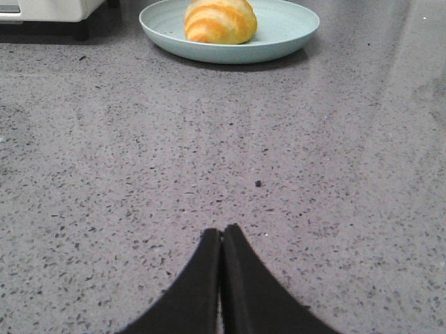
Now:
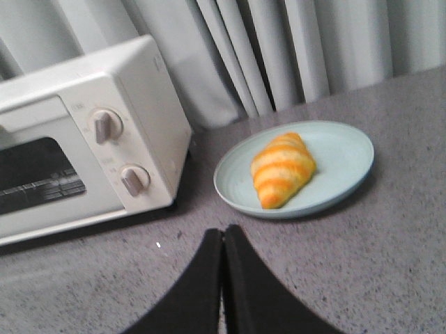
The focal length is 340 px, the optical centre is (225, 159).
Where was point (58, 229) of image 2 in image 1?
out of view
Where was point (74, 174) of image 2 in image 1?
out of view
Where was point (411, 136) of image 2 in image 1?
[355, 34]
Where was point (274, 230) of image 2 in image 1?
[195, 72]
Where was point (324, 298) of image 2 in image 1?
[231, 123]
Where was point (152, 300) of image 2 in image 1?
[29, 99]
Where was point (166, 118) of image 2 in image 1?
out of view
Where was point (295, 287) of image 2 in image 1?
[203, 112]
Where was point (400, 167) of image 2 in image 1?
[338, 51]
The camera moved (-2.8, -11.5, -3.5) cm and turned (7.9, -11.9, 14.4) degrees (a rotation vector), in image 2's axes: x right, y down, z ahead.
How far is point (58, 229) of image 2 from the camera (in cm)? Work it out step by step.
In image 1: out of view, so can't triangulate
Depth ≈ 45.0 cm
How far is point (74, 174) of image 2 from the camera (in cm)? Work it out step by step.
In image 1: out of view, so can't triangulate
Depth ≈ 42.4 cm
